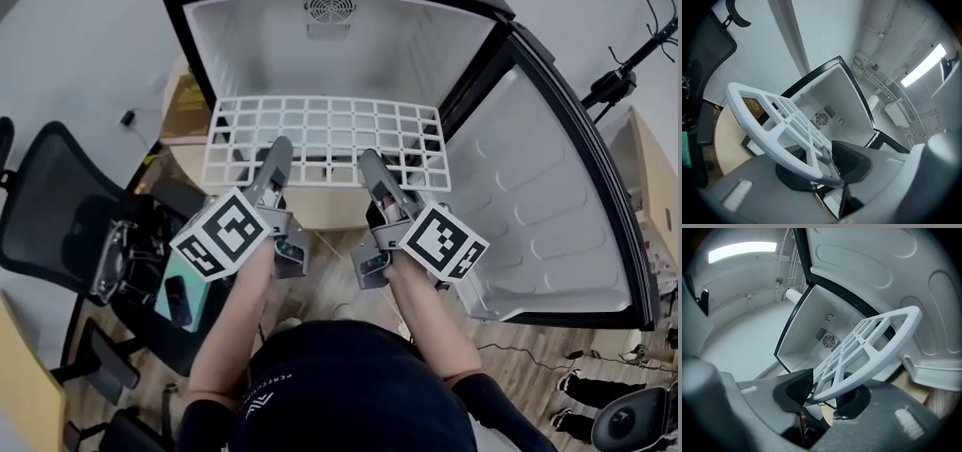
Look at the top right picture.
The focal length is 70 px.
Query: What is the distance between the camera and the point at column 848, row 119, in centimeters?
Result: Roughly 43.3 centimeters
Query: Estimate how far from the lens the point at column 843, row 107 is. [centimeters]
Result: Roughly 37.0 centimeters
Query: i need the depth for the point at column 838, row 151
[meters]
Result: Roughly 0.079 meters
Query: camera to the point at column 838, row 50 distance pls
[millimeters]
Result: Roughly 981 millimeters
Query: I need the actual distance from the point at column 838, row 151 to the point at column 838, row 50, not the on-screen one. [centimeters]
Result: Roughly 151.1 centimeters
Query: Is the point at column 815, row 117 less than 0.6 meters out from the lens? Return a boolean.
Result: True
